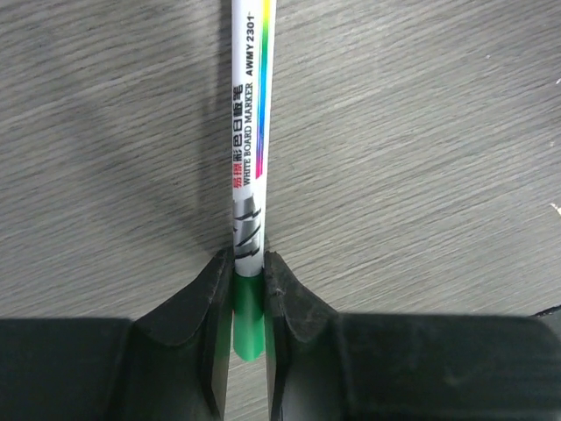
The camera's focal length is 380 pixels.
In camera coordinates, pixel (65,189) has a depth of 11.0 cm.
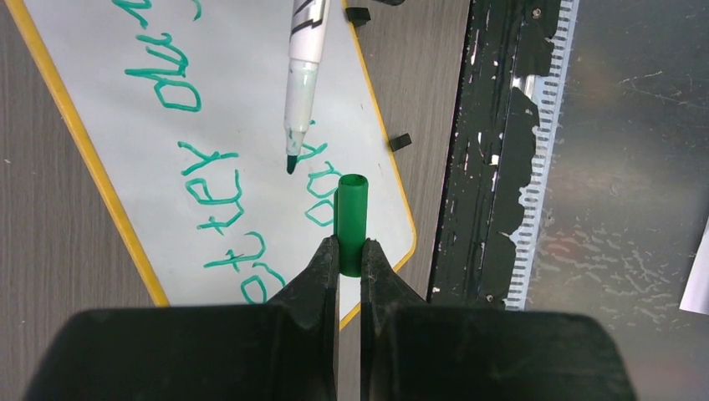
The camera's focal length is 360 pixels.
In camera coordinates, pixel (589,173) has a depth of 45.6 cm.
